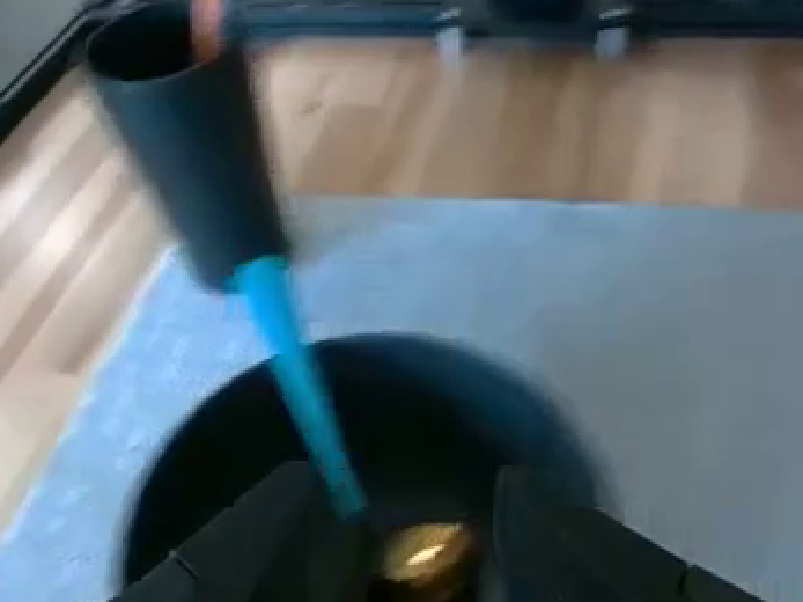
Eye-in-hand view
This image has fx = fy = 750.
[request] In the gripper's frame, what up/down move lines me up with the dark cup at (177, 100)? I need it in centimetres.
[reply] 5.7 up
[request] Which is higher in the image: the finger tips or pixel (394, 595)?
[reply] the finger tips
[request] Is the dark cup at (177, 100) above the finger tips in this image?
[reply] yes
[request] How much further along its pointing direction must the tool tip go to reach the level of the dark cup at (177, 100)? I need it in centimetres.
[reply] 23.3
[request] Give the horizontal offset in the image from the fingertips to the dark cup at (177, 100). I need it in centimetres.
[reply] 8.3 left
